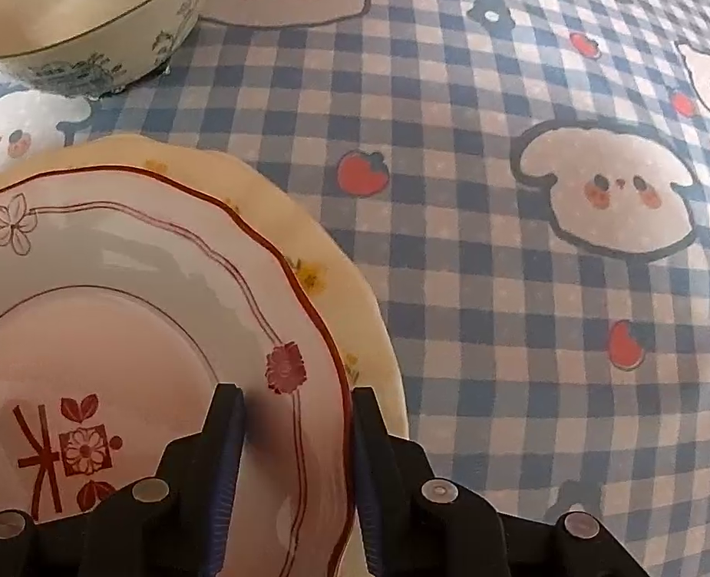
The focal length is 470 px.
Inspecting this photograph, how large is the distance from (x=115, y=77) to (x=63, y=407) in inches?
5.20

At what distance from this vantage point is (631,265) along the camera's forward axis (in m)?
0.200

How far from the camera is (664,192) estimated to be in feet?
0.705

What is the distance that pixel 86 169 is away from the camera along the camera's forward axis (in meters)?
0.129

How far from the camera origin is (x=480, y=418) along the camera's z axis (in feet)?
0.570

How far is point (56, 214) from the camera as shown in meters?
0.127

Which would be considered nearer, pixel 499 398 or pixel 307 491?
pixel 307 491

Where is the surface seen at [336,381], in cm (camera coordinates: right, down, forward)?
(-0.4, 2.2, 11.2)

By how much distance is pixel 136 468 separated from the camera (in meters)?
0.122

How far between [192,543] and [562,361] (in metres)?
0.162

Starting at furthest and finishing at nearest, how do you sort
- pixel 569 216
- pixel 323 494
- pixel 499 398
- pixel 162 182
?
pixel 569 216
pixel 499 398
pixel 162 182
pixel 323 494

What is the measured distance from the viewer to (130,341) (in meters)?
0.133

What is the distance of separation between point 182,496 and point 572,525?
0.071 m

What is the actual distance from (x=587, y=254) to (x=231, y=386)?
0.167m

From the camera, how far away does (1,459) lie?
0.118m

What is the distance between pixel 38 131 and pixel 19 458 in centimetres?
16.7

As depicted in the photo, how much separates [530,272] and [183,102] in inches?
6.99

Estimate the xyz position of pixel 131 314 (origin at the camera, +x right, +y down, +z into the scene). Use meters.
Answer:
(-0.068, 0.008, 0.134)

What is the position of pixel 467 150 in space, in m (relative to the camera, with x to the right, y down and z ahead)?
(0.053, -0.063, 0.208)

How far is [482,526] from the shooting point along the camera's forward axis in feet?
0.231

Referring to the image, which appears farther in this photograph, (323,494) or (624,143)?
(624,143)

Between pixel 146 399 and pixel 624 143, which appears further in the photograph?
pixel 624 143

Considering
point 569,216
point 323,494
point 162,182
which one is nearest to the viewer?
point 323,494
